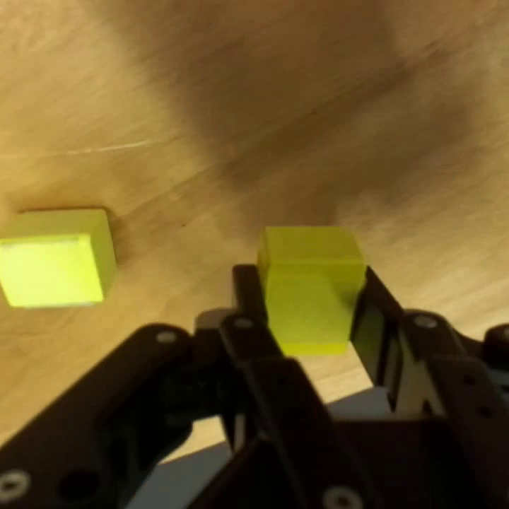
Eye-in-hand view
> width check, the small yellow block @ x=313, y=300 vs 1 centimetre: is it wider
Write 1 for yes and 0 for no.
1
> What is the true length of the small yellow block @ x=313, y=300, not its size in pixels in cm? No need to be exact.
4 centimetres
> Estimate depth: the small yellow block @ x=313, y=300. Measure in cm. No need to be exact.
15 centimetres
